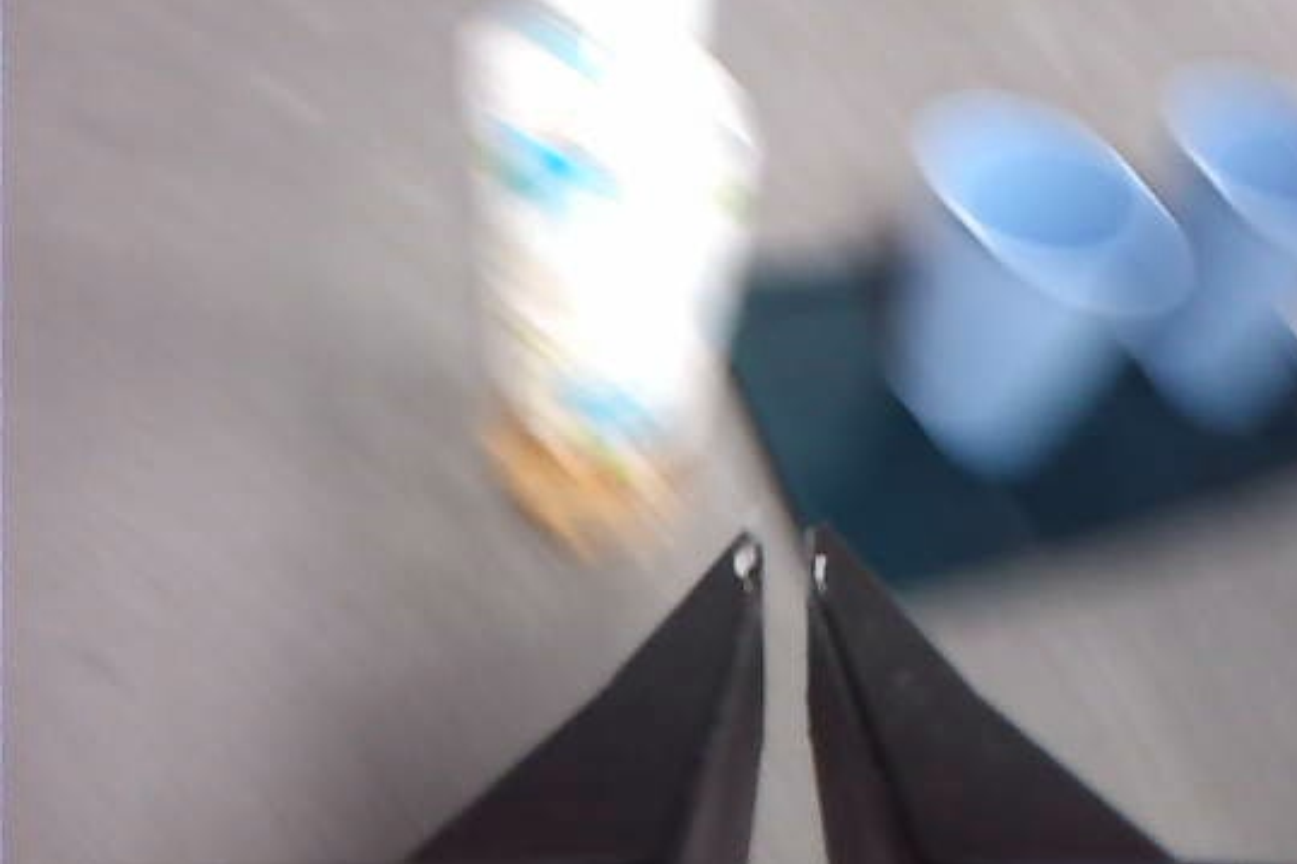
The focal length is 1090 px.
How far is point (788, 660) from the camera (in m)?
0.372
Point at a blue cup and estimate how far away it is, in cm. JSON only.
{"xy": [1040, 246], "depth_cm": 43.6}
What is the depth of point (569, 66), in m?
0.261
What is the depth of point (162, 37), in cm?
53.7
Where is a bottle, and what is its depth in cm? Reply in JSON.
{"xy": [617, 155], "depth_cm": 25.7}
